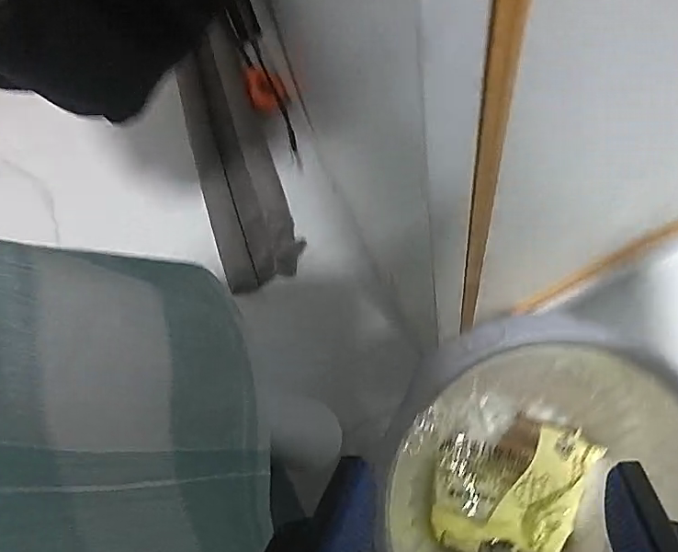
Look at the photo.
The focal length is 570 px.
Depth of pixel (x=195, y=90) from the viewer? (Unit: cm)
roughly 69.6 cm
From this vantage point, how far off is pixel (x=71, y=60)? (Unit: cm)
roughly 26.5 cm
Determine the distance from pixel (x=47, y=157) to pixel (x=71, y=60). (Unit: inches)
roughly 21.3 in
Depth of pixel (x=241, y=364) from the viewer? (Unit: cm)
roughly 27.8 cm
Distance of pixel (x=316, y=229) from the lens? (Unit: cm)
roughly 60.2 cm
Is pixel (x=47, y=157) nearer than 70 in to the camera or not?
yep
